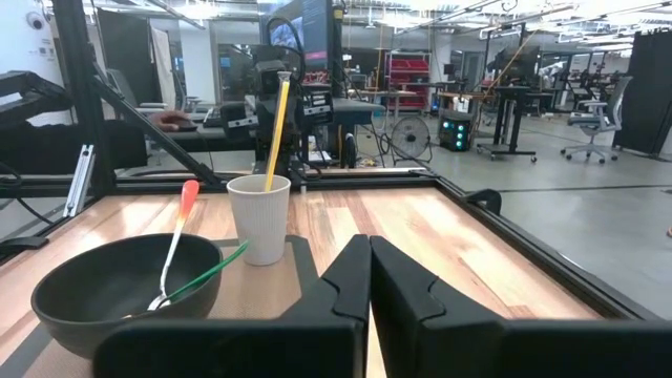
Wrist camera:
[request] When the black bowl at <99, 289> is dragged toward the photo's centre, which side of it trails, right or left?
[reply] left
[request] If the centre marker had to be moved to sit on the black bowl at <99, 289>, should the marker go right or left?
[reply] left
